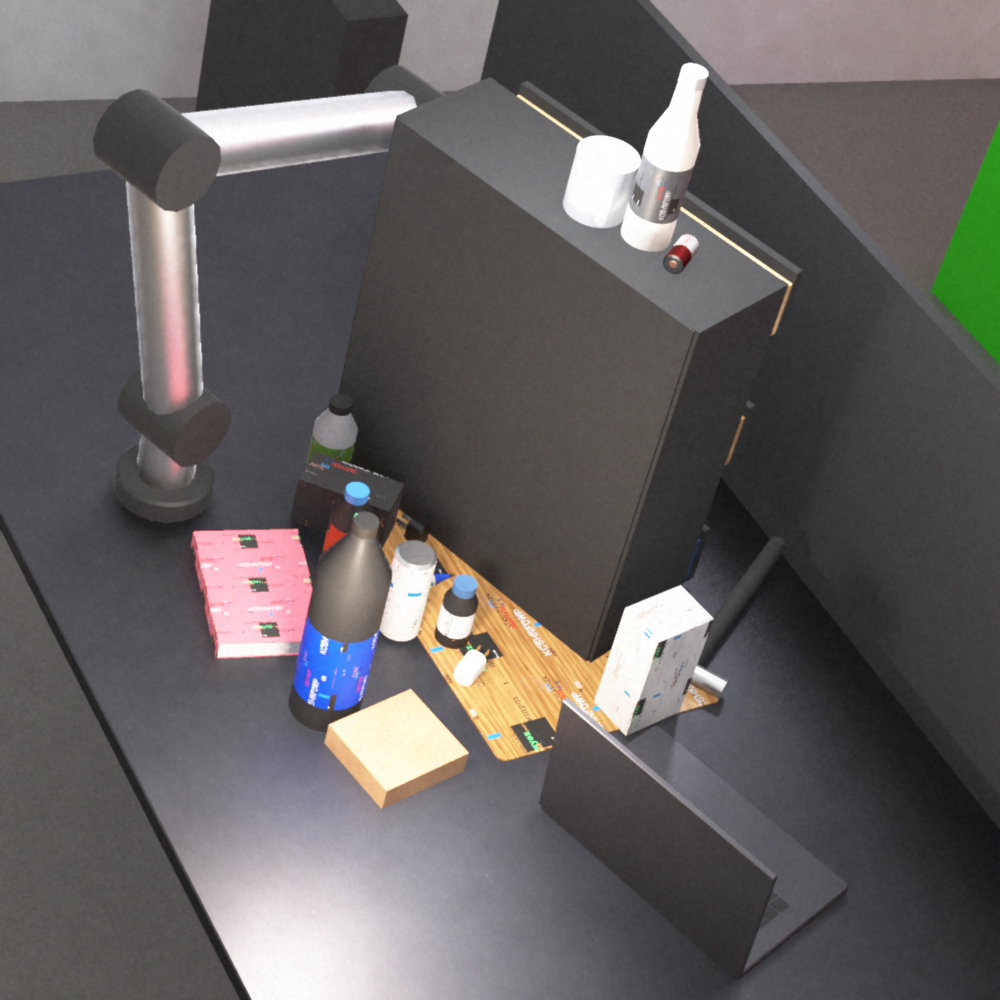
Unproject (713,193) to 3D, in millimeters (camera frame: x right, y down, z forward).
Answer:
(302, -433, 3421)

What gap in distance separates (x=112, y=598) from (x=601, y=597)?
0.610 metres

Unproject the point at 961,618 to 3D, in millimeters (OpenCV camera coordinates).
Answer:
(593, 152, 3111)

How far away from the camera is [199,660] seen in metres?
2.967

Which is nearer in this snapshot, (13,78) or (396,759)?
(396,759)

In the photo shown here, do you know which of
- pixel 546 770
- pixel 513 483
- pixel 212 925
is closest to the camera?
pixel 212 925

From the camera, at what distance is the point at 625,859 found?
9.235 feet

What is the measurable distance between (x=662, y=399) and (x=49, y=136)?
280.2 cm

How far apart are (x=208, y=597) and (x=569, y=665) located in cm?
46.6

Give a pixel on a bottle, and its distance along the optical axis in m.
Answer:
[457, 613], 3.026 m

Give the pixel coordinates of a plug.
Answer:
[470, 667]

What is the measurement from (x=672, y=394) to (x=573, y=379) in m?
0.154

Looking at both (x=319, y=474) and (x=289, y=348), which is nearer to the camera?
(x=319, y=474)

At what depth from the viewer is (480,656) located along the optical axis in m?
3.025

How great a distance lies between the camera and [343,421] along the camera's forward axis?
315.8cm

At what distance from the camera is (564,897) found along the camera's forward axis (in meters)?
2.808

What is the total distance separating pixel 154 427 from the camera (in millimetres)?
3048

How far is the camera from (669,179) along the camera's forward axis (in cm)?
277.7

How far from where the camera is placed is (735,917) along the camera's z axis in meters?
2.706
